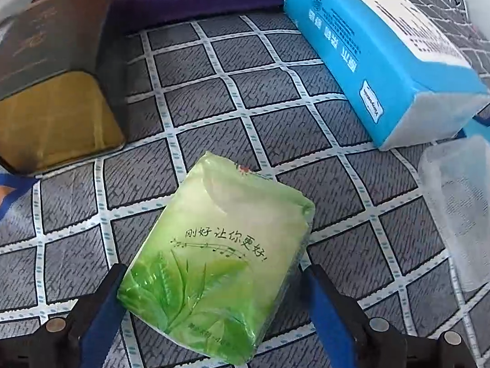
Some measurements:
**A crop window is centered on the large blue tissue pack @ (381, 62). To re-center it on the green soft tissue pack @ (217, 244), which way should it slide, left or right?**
left

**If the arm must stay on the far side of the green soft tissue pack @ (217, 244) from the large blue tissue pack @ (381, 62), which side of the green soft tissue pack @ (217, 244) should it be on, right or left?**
left

